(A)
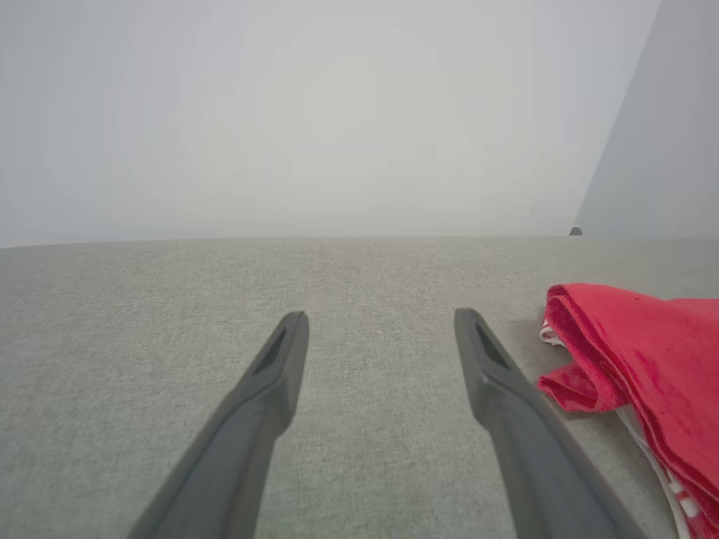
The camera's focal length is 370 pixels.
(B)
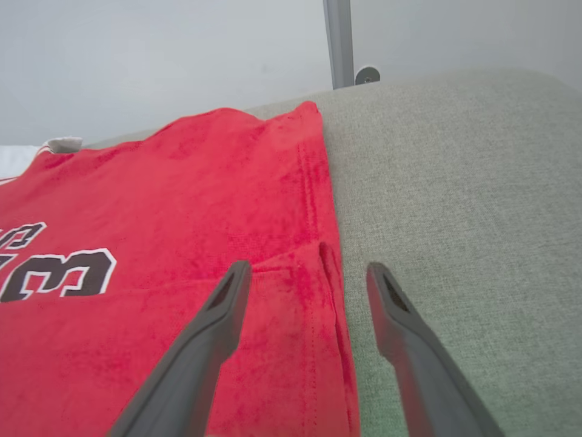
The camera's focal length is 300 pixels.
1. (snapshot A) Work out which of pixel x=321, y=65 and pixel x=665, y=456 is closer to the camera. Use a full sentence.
Of pixel x=665, y=456 and pixel x=321, y=65, the one nearer the lens is pixel x=665, y=456.
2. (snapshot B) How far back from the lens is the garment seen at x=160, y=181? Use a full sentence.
The range from the camera to the garment seen at x=160, y=181 is 9.6 in.
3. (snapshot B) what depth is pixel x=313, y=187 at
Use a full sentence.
The distance between the lens and pixel x=313, y=187 is 7.5 in.
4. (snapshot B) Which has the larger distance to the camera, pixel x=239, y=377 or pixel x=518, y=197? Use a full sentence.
Of pixel x=239, y=377 and pixel x=518, y=197, the one sitting further away is pixel x=518, y=197.
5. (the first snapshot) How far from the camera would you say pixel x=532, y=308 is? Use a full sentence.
From the lens, pixel x=532, y=308 is about 11.3 in away.
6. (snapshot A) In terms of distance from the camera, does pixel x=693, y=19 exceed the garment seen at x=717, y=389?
Yes
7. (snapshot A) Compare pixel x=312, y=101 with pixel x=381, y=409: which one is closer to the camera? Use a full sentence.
Of pixel x=312, y=101 and pixel x=381, y=409, nearest the camera position is pixel x=381, y=409.
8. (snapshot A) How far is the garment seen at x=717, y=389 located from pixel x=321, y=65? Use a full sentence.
The 3D distance between the garment seen at x=717, y=389 and pixel x=321, y=65 comes to 20.6 in.
